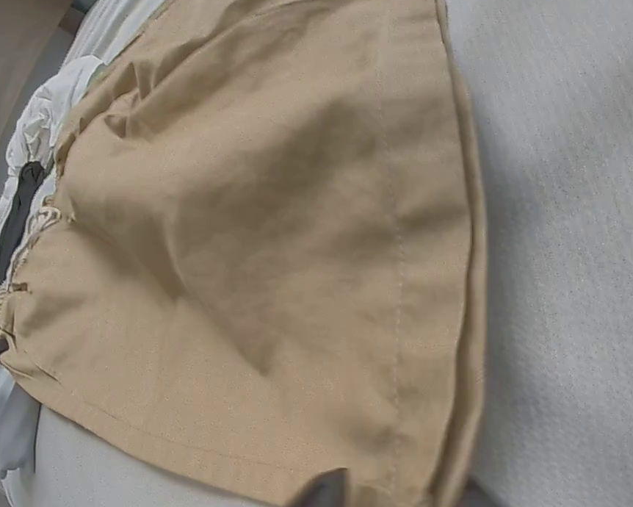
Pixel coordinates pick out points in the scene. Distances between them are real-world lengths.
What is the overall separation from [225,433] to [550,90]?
161 mm

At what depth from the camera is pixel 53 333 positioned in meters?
0.269

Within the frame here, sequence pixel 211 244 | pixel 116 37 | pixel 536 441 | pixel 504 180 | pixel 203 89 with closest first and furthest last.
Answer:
pixel 536 441, pixel 504 180, pixel 211 244, pixel 203 89, pixel 116 37

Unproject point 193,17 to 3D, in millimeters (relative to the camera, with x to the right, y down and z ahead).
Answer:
(-104, -186, 277)

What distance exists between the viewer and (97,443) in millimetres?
242

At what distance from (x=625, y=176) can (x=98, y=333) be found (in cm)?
28.0

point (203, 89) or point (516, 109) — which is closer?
point (516, 109)

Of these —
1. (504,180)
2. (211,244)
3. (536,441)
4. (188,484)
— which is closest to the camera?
(536,441)

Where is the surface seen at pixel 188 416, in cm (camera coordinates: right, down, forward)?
(-5.6, 6.7, 15.2)

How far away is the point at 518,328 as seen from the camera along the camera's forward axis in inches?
3.49

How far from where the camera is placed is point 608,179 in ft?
0.263

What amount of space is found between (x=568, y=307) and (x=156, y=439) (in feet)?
0.585

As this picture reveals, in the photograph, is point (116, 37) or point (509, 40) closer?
point (509, 40)

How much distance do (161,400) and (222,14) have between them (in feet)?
0.685

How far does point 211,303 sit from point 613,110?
0.143m

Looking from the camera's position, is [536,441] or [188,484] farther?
[188,484]

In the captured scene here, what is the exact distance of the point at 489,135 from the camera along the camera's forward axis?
0.107 m

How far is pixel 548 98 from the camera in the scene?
96mm

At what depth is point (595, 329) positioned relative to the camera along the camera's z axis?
0.075 m

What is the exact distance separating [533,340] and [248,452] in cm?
9.9

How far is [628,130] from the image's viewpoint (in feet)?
0.257

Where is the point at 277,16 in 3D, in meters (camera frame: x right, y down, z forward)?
(-0.022, -0.112, 0.168)

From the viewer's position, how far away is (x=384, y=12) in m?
0.130
